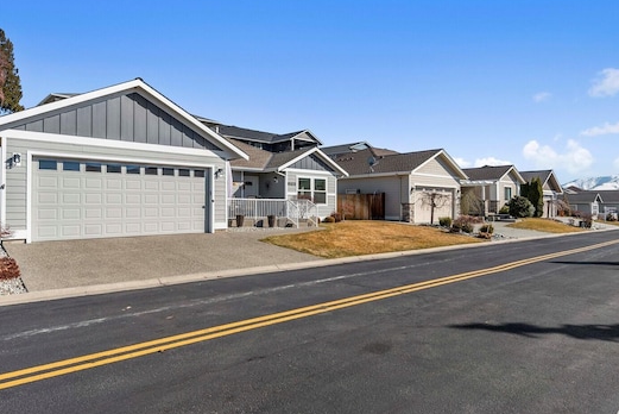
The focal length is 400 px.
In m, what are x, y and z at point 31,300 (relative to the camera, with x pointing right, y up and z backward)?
(-5.12, -1.72, -7.16)

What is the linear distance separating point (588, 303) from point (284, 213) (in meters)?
15.2

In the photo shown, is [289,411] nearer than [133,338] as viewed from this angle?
Yes

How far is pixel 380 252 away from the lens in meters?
15.1

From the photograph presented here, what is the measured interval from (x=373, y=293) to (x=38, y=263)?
326 inches

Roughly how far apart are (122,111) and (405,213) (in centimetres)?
2014

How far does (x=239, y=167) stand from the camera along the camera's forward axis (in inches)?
914

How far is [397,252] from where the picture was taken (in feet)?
50.5

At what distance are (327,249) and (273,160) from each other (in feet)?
38.1

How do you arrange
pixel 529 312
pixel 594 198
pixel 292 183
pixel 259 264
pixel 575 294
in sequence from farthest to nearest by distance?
pixel 594 198
pixel 292 183
pixel 259 264
pixel 575 294
pixel 529 312

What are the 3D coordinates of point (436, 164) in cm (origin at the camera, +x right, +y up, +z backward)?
(973, 325, -3062)

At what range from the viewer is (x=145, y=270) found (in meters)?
9.83

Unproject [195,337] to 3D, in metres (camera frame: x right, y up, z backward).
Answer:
(-1.50, -1.71, -5.19)

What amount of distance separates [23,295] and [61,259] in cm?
321

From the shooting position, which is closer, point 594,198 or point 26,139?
point 26,139

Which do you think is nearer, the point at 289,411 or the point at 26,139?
the point at 289,411

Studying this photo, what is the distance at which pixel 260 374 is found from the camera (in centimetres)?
411

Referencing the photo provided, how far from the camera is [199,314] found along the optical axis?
20.6ft

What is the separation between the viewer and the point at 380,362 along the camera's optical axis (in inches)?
177

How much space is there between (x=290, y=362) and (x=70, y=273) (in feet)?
23.4

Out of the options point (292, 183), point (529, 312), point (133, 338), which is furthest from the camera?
point (292, 183)

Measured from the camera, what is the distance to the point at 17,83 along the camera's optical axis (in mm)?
47854

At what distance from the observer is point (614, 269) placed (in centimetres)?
1181
